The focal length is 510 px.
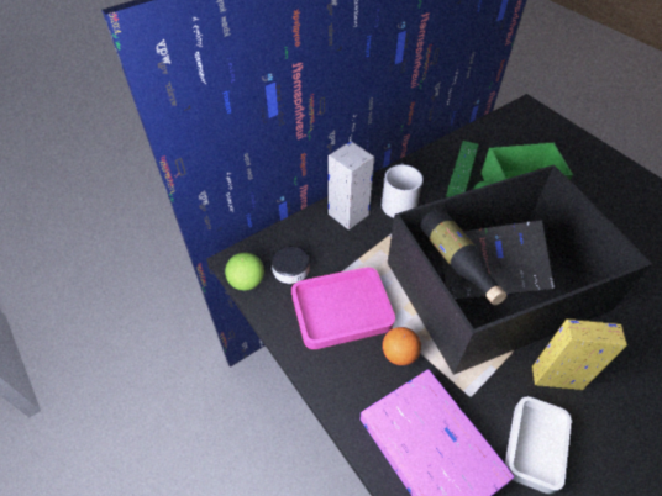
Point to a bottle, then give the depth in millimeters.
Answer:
[461, 253], 959 millimeters

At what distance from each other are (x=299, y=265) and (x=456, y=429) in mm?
468

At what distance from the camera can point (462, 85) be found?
1.544m

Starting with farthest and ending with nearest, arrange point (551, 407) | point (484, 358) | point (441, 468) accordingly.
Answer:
point (484, 358) > point (551, 407) > point (441, 468)

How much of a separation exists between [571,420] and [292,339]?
55.9 cm

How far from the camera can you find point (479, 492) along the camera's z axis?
2.757 ft

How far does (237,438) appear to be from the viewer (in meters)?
1.683

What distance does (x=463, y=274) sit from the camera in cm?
95.8

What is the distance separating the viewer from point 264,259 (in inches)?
46.65

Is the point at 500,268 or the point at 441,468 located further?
the point at 500,268

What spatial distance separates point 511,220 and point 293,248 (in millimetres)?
541

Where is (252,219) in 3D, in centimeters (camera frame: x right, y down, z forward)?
(-21.1, -7.8, 136.3)

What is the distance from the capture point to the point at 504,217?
1.222m

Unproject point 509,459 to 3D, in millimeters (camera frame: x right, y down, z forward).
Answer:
(310, 369, 884)

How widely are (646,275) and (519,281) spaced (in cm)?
38.4

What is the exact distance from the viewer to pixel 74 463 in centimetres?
163.2

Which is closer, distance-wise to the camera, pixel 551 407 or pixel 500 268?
pixel 551 407

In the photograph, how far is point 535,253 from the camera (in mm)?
1007

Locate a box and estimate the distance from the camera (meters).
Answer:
(462, 169), 1.325 meters

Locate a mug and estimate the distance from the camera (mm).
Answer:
(402, 181), 1285 mm
